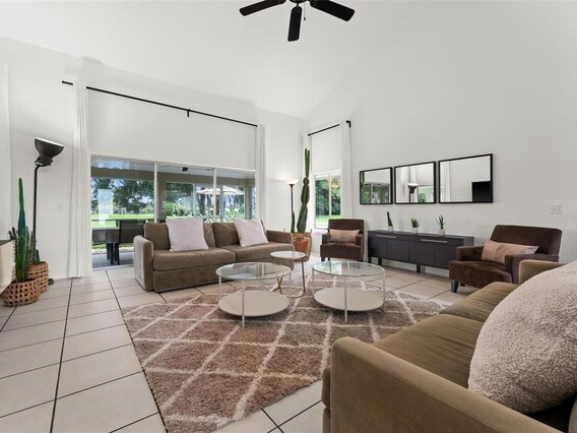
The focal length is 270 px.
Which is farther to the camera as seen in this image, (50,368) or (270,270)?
(270,270)

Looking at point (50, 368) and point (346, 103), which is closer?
point (50, 368)

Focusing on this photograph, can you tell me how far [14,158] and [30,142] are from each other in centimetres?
29

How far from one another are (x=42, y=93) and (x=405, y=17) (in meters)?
5.83

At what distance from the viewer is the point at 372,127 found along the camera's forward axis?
5.25 m

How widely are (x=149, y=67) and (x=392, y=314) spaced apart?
5.08 metres

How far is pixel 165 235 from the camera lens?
383 cm

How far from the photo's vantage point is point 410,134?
4.68m

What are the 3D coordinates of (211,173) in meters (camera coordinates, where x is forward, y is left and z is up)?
(5.50, 1.59, 0.89)

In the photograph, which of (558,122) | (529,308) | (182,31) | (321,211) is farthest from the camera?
(321,211)

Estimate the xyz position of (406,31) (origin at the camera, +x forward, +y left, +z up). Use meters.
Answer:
(4.68, -2.00, 3.15)

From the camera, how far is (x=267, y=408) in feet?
4.64

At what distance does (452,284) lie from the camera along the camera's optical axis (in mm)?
3423

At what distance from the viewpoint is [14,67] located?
354cm

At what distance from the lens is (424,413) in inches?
27.0

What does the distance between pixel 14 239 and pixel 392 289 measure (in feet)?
14.4

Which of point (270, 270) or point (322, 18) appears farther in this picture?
point (322, 18)

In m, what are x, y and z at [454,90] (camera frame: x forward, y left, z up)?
(4.15, -2.47, 1.88)

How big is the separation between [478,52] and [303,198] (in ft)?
11.9

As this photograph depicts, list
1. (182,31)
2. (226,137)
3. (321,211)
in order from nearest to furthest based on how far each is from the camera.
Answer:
(182,31), (226,137), (321,211)

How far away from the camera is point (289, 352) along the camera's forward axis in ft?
6.29

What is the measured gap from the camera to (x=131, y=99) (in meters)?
4.45

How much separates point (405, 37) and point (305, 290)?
180 inches
